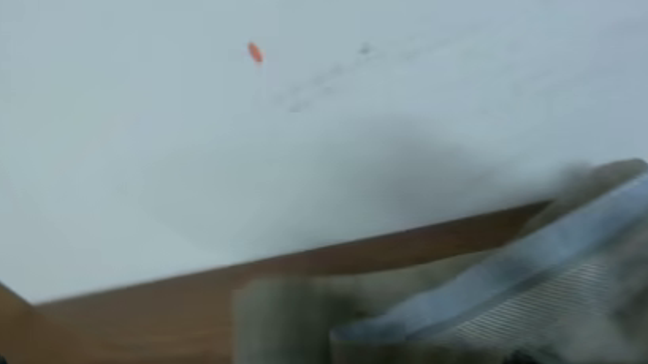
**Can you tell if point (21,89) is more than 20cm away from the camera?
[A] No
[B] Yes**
[B] Yes

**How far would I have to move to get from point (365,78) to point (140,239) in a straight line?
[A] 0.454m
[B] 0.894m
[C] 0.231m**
[C] 0.231m

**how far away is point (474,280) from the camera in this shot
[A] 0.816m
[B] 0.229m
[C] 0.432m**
[B] 0.229m

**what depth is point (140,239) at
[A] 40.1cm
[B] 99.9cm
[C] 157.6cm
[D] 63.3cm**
[A] 40.1cm

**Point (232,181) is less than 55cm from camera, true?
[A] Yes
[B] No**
[A] Yes

